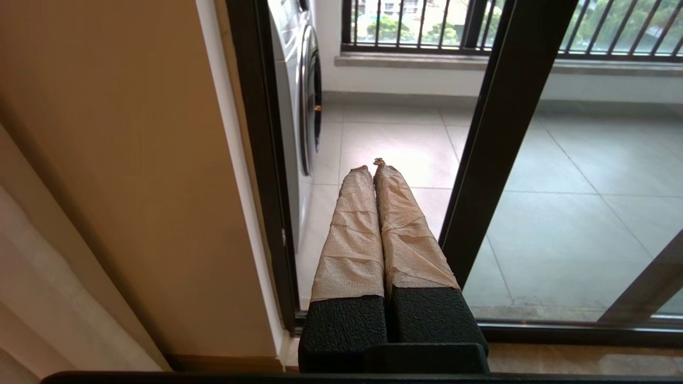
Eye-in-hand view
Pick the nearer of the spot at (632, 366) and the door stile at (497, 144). the door stile at (497, 144)
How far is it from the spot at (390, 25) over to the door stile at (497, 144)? approx. 1887 millimetres
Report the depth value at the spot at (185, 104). approx. 483 millimetres
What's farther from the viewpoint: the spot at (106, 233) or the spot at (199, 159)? the spot at (106, 233)
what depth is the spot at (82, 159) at approx. 574 millimetres
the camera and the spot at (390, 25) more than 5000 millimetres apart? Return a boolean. false
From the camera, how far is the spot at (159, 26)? approx. 417 millimetres
